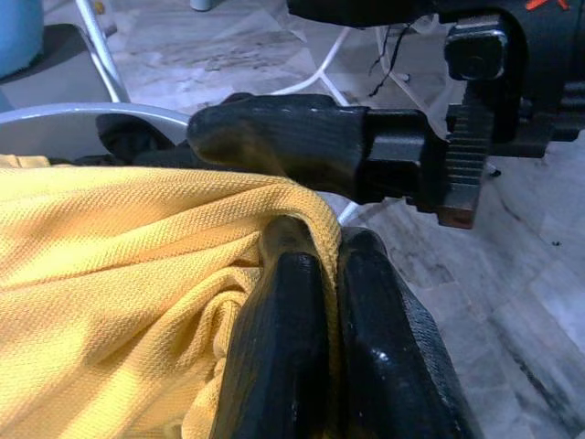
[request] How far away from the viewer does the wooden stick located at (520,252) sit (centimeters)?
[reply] I don't see a wooden stick.
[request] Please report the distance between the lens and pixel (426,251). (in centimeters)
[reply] 96.1 cm
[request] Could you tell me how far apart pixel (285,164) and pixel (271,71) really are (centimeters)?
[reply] 134.6 cm
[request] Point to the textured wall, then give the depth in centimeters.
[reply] This photo doesn't show any textured wall.
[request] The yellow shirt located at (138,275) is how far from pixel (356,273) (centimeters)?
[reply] 5.5 cm
